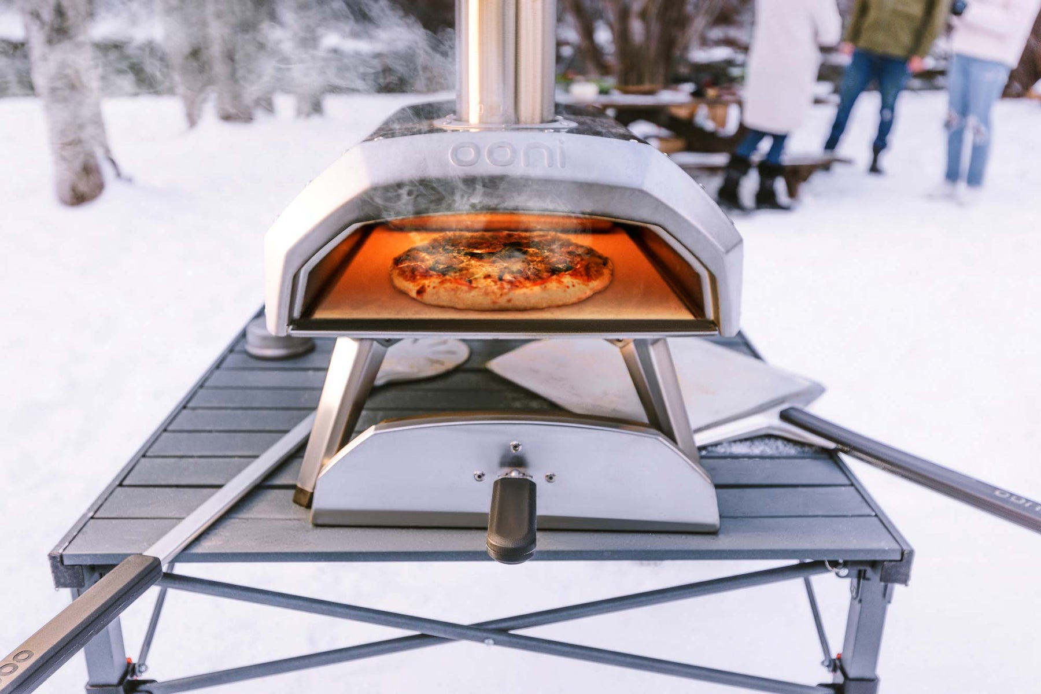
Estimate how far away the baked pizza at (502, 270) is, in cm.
112.3
